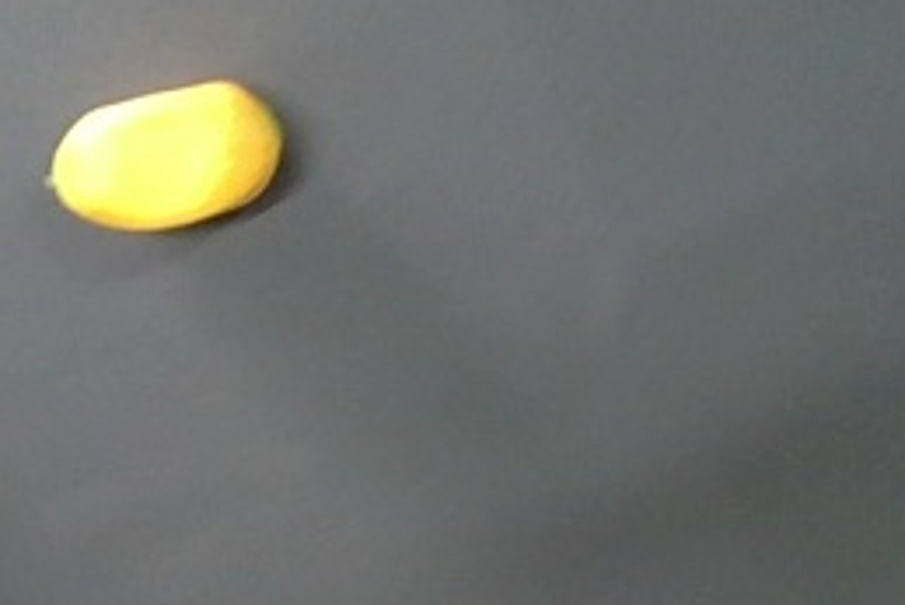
the yellow lemon how wide
Answer in a sentence. In reality, the yellow lemon is 4.8 centimeters wide.
So how far away from us is the yellow lemon in this picture? Answer in a sentence. Judging by eye, the yellow lemon is 50.2 centimeters from the camera.
how big is the yellow lemon lengthwise
Answer in a sentence. Lengthwise, the yellow lemon comes in at around 8.7 centimeters.
